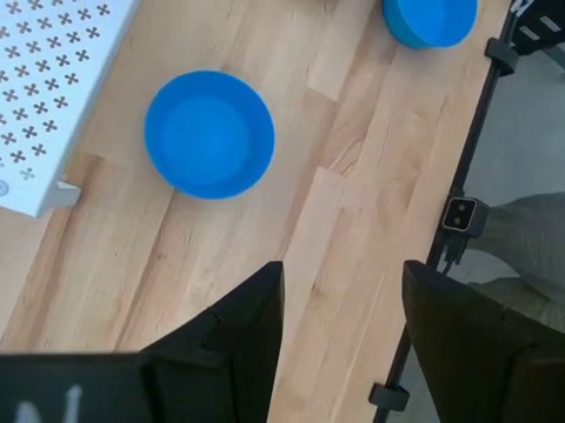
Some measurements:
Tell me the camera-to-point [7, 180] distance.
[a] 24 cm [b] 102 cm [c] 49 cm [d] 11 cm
a
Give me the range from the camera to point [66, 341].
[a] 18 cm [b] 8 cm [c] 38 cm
c
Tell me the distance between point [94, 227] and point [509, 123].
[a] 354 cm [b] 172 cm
b
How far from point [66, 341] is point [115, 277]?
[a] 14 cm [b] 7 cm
b
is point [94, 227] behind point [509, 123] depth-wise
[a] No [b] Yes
a
